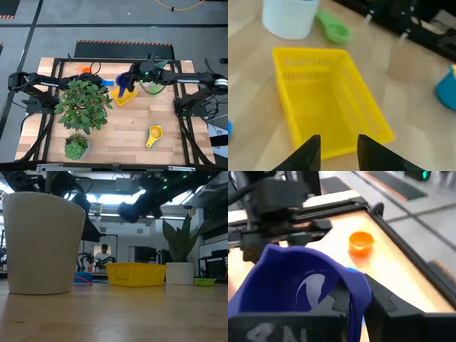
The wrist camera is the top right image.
Work out how far the gripper fingertips are from the green cup at column 333, row 29. [centimetres] Reply in plain English. The gap from the gripper tips to the green cup at column 333, row 29 is around 34 centimetres.
